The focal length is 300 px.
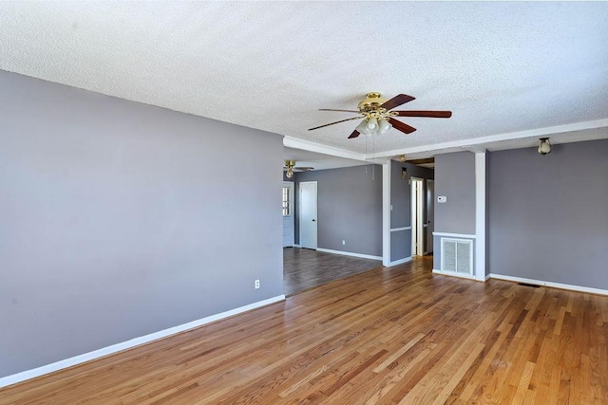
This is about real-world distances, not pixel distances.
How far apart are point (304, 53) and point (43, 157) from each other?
7.44 ft

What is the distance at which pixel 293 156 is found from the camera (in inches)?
241

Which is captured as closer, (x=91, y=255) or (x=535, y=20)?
(x=535, y=20)

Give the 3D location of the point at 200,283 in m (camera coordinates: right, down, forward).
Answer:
(-1.17, 0.92, 3.38)

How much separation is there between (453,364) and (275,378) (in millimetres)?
1514

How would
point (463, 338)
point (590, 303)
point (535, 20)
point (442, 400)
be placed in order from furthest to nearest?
point (590, 303), point (463, 338), point (442, 400), point (535, 20)

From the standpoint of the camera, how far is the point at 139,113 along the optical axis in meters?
2.95

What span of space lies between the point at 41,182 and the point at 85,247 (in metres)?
0.63

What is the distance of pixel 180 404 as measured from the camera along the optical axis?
2062mm

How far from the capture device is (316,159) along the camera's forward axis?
6527mm

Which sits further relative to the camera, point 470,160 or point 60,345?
point 470,160

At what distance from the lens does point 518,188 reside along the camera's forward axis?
5.15 meters

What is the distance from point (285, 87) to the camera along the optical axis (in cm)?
259

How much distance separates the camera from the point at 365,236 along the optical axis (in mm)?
7316

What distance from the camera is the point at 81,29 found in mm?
1746

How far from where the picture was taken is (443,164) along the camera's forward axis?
226 inches

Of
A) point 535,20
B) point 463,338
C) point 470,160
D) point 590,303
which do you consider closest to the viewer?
point 535,20

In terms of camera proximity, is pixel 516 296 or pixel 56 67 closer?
pixel 56 67

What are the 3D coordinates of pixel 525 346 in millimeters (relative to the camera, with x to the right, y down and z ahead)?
(2117, 1378, 2846)

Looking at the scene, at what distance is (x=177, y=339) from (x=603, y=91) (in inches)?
183

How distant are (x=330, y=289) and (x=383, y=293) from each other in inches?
32.1

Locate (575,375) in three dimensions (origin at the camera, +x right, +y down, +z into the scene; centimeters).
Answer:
(217, 138, 239)

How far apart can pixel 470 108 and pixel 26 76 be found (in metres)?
4.02
